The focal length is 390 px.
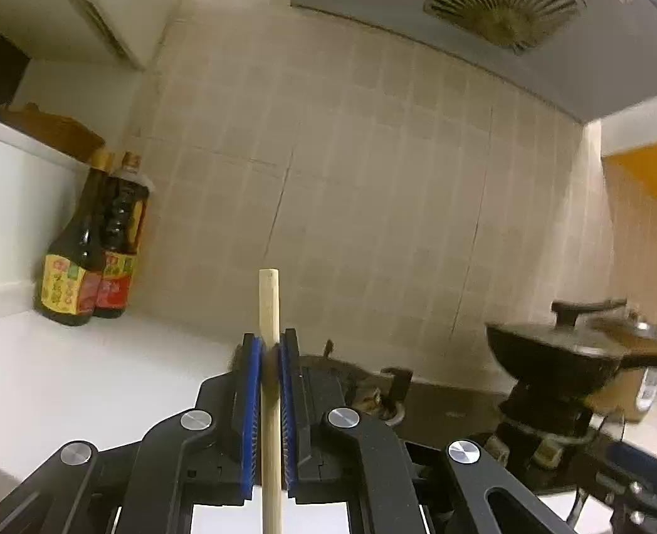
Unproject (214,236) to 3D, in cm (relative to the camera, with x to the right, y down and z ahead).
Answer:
(-23.0, -6.1, 75.5)

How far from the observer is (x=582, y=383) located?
0.51 meters

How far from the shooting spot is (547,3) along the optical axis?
0.55 m

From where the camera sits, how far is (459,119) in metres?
0.84

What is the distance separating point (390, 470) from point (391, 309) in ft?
2.55

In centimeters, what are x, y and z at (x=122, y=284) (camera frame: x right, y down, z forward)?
(-35.3, 3.3, 59.9)

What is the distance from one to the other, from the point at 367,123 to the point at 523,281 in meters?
0.54

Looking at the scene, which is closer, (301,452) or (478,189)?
(301,452)

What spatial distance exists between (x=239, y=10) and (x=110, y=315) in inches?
28.65

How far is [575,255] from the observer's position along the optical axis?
917mm

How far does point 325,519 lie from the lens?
0.25m

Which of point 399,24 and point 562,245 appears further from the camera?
point 562,245

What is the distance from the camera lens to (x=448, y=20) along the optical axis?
0.74 m

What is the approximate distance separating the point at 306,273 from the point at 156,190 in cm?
35.7

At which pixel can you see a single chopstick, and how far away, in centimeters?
(271, 399), 12.0 centimeters

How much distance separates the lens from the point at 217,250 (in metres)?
0.76

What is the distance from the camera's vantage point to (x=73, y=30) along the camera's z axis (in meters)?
0.51

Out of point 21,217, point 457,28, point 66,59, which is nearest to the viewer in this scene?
point 21,217
